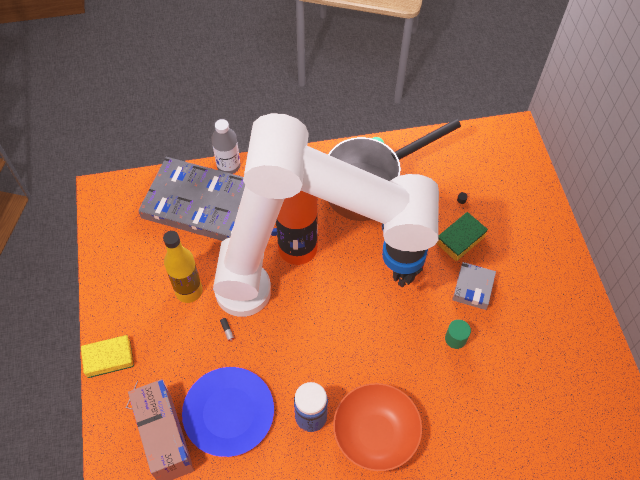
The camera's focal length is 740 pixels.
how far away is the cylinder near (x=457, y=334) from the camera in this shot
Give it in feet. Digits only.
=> 5.0
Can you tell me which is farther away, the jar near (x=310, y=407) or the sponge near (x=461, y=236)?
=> sponge
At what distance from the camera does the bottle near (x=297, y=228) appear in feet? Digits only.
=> 5.0
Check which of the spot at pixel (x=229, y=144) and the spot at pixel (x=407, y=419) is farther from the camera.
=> spot at pixel (x=229, y=144)
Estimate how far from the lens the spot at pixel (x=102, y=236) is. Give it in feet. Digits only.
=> 5.5
